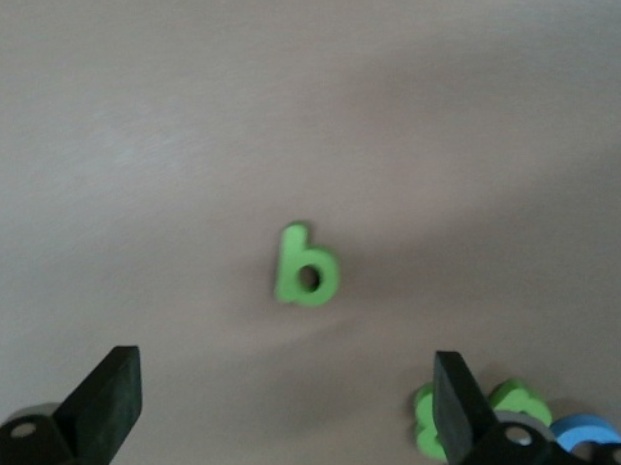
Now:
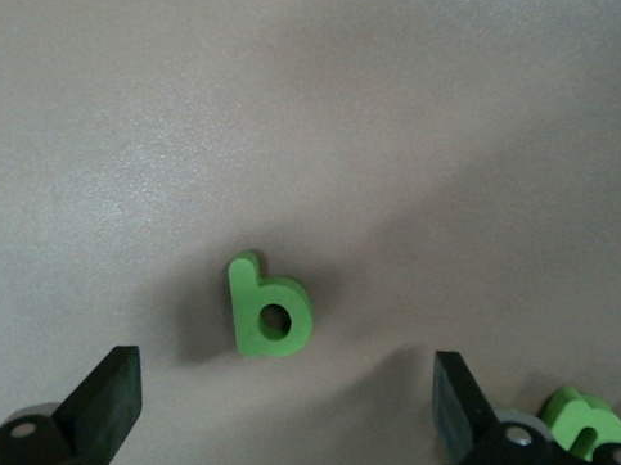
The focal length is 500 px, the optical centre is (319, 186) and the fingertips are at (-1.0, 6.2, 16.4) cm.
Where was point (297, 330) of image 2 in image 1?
[324, 289]
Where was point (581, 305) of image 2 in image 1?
[542, 320]
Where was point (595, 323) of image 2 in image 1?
[549, 335]
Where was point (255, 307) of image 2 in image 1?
[296, 265]
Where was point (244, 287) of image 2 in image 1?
[292, 248]
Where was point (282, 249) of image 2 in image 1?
[328, 225]
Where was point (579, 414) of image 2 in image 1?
[518, 400]
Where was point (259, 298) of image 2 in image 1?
[301, 259]
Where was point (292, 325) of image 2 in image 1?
[321, 284]
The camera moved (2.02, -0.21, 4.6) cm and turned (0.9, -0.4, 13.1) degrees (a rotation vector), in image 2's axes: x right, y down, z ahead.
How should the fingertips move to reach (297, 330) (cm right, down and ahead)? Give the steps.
Same point in image 1: (324, 289)
Lens distortion: small
With the camera's turn undone = (324, 289) rotated by (-0.9, 0.4, -13.1) degrees = (352, 293)
Disparity in x = 352 - 297 = 55 px
Pixels from centre = 352 - 319 = 33 px
Depth = (focal length * move right - pixels from centre * move ahead) / disparity = (500 * 2.02 - 33 * 4.6) / 55 = (1010 - 151.8) / 55 = 858.2 / 55 = 15.6 cm
Right of the camera = (x - centre x) * depth / focal length = (297 - 319) * 15.6 / 500 = -0.7 cm
Down from the camera = (y - centre y) * depth / focal length = (330 - 186) * 15.6 / 500 = 4.5 cm
From the fingertips = (right, down, depth) - fingertips = (-0.7, 4.5, 15.6) - (-1.0, 6.2, 16.4) = (0.3, -1.7, -0.8) cm
Would closing now pinch that exact spot? maybe
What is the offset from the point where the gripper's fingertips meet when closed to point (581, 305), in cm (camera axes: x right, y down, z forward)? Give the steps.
Same point in image 1: (542, 320)
Lens distortion: small
With the camera's turn undone = (542, 320) rotated by (-0.9, 0.4, -13.1) degrees = (573, 274)
Disparity in y = 274 - 305 = -31 px
Pixels from centre = 274 - 186 = 88 px
Depth = (focal length * move down - pixels from centre * move ahead) / disparity = (500 * (-0.21) - 88 * 4.6) / (-31) = (-105 - 404.8) / (-31) = -509.8 / (-31) = 16.4 cm
Right of the camera: about 8.7 cm
Down from the camera: about 4.0 cm
From the fingertips = (right, down, depth) - fingertips = (8.7, 4.0, 16.4) - (-1.0, 6.2, 16.4) = (9.7, -2.2, 0.0) cm
Would closing now pinch that exact spot? no
